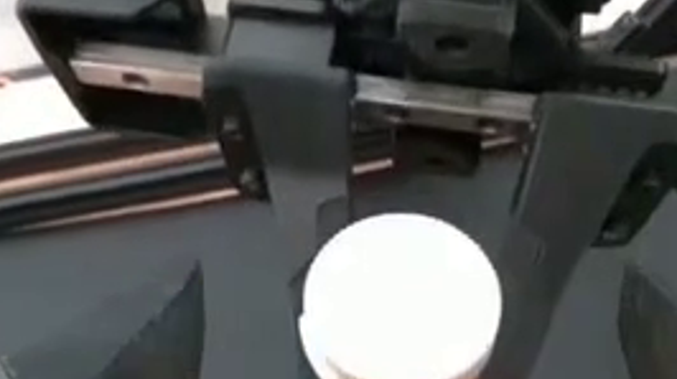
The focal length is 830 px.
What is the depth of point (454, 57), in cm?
16.9
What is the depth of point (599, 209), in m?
0.15
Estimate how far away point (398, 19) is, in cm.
17.5
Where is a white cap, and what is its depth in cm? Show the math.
Pixel: (403, 288)
Edge pixels: (304, 309), (500, 309)
Apparent size = 500 - 304 = 196 px
Real size: about 2.6 cm
Depth = focal length * real size / apparent size = 830 * 2.6 / 196 = 11.0 cm
